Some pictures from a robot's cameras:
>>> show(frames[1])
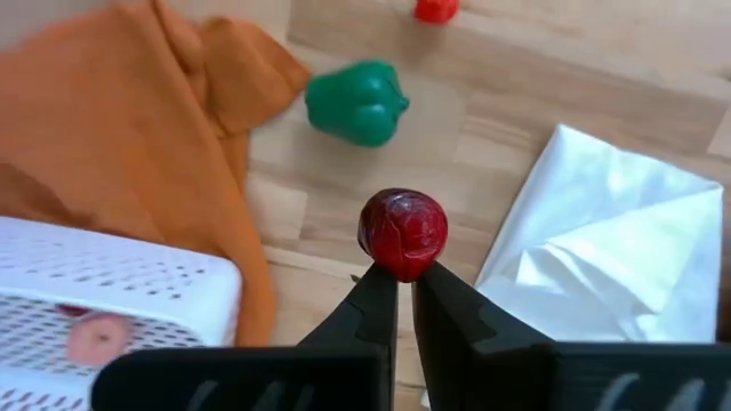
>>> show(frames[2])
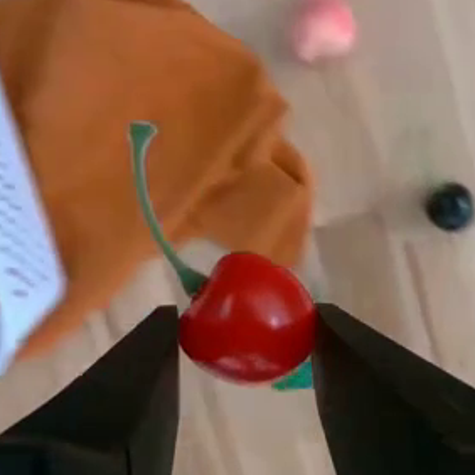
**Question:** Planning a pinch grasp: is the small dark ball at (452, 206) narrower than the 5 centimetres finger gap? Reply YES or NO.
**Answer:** YES.

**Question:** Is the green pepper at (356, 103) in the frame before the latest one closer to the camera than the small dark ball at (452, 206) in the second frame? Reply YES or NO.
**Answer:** YES.

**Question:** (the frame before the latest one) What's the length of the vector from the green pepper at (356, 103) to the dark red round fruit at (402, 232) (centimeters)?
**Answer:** 12.0

